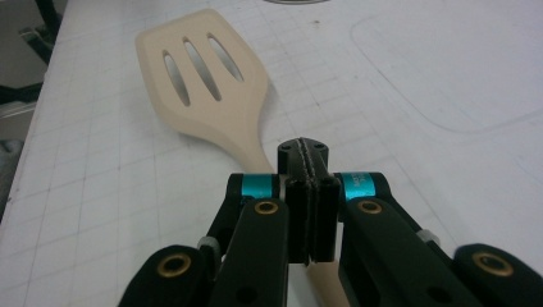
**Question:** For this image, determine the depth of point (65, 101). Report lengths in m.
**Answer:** ~0.233 m.

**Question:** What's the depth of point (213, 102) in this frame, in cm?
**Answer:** ~18.3 cm.

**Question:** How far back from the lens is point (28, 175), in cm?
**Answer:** ~19.0 cm.

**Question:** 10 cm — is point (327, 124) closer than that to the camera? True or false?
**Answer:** False.

